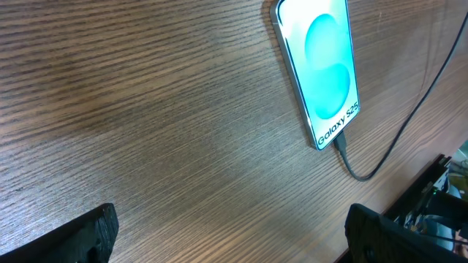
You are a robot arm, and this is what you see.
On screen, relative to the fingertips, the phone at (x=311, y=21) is higher.
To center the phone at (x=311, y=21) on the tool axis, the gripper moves 5.6 cm to the right and 6.9 cm up.
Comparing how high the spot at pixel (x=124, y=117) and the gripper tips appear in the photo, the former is higher.
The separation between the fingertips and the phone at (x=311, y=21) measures 14.6 cm.
